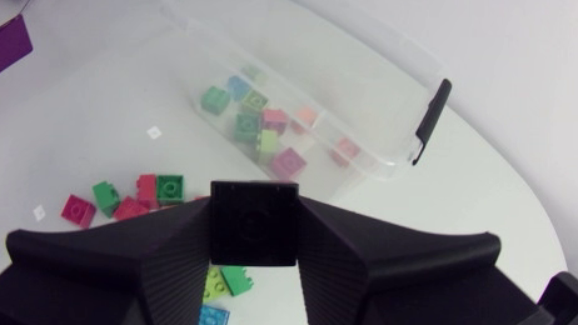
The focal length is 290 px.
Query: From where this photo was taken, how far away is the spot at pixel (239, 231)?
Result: The photo places the spot at pixel (239, 231) at a depth of 97 mm.
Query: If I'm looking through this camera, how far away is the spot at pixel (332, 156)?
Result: The camera is separated from the spot at pixel (332, 156) by 227 mm.
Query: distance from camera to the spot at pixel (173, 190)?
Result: In this image, the depth of the spot at pixel (173, 190) is roughly 299 mm.
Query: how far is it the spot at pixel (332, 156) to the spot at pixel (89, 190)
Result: A straight line from the spot at pixel (332, 156) to the spot at pixel (89, 190) would be 290 mm long.
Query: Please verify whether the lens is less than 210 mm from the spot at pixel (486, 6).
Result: No.
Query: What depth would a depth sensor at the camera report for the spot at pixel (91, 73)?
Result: From where the picture was taken, the spot at pixel (91, 73) is about 379 mm away.
